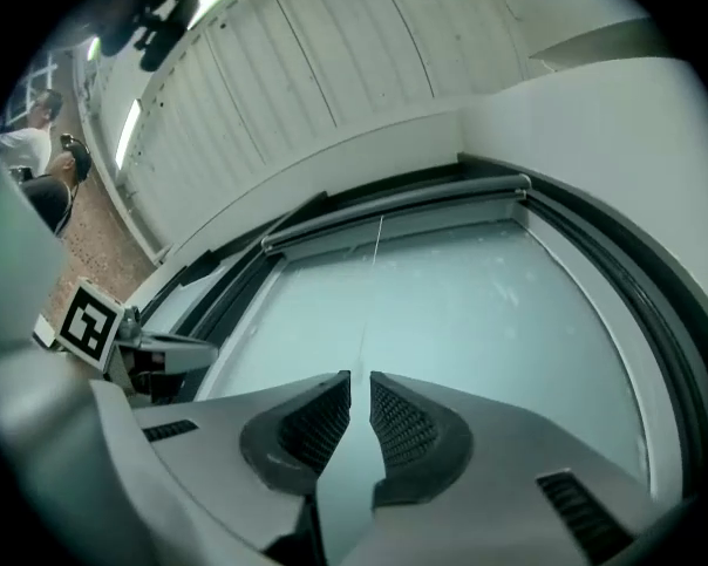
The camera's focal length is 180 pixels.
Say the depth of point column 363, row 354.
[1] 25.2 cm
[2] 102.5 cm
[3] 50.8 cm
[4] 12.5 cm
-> [1] 25.2 cm
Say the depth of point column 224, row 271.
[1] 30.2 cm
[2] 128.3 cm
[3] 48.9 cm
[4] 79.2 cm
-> [3] 48.9 cm
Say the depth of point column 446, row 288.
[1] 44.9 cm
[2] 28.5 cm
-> [2] 28.5 cm
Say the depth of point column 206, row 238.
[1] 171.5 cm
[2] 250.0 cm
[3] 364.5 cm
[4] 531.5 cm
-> [1] 171.5 cm
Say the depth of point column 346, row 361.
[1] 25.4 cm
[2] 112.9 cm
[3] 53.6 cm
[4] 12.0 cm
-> [1] 25.4 cm
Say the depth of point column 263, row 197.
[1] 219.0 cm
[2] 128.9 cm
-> [2] 128.9 cm
